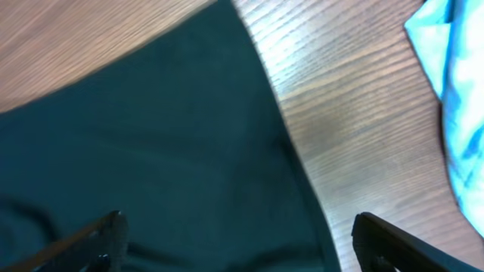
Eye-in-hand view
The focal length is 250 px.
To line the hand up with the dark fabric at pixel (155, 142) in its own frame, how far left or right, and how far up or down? Left by 0.105 metres, down by 0.062 metres.
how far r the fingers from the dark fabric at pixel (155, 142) 0.231 metres.
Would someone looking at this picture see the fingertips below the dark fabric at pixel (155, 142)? Yes.
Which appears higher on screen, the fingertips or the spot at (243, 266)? The fingertips.
